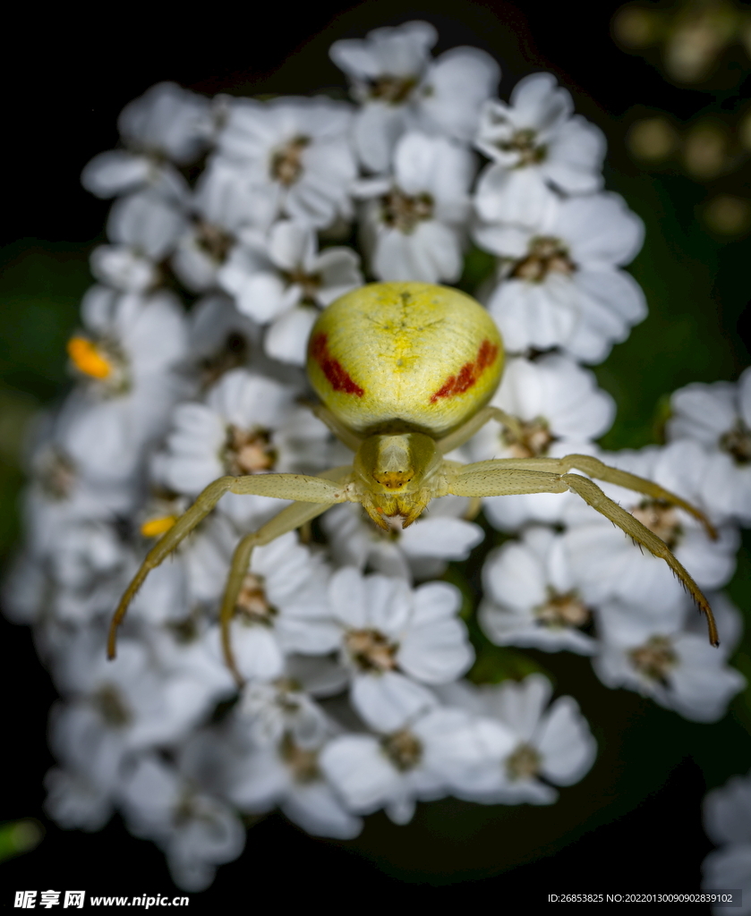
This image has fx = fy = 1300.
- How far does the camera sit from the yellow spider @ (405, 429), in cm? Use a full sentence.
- The yellow spider @ (405, 429) lies at roughly 4.6 cm from the camera.
